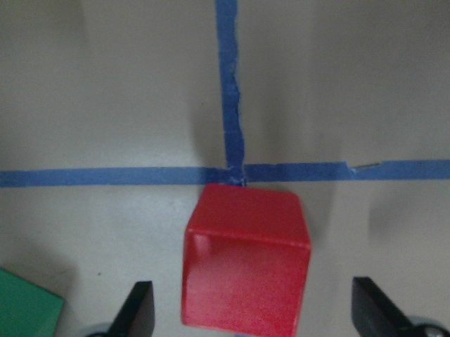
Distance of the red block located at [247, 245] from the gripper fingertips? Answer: ~49 millimetres
